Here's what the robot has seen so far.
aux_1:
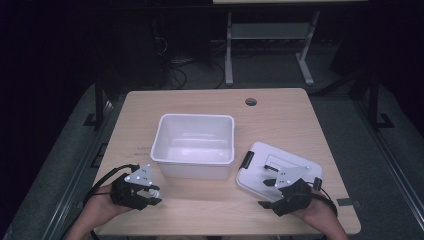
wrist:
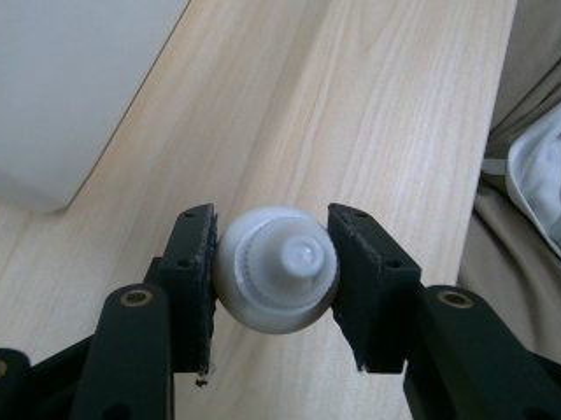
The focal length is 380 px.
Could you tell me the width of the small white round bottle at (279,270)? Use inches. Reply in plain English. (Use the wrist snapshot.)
Looks like 1.1 inches.
